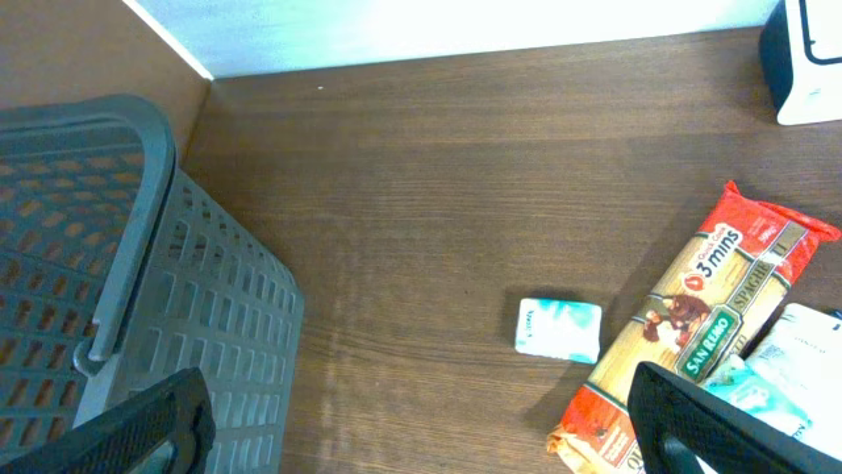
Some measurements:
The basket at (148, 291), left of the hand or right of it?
left

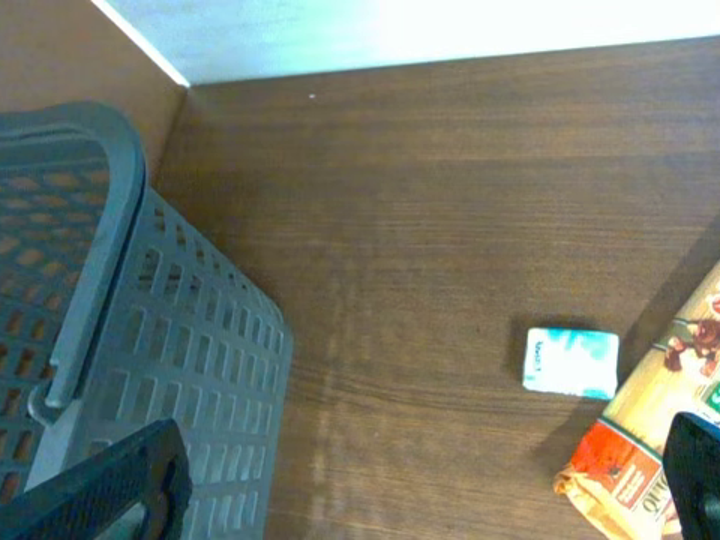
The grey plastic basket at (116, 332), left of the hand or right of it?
left

